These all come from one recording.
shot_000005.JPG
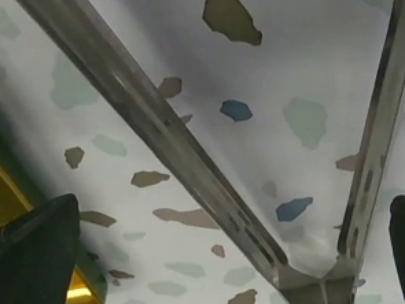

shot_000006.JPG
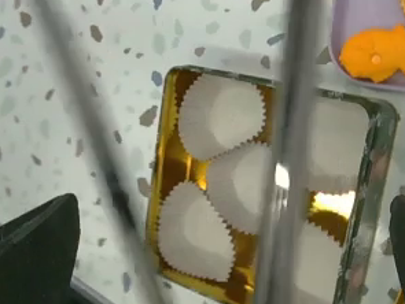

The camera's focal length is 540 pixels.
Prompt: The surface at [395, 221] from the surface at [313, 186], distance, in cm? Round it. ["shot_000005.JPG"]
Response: 4

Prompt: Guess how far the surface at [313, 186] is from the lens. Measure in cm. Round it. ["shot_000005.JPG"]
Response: 18

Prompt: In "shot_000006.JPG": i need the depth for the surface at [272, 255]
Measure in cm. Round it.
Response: 16

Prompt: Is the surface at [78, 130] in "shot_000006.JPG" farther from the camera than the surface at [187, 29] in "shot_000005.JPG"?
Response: Yes.

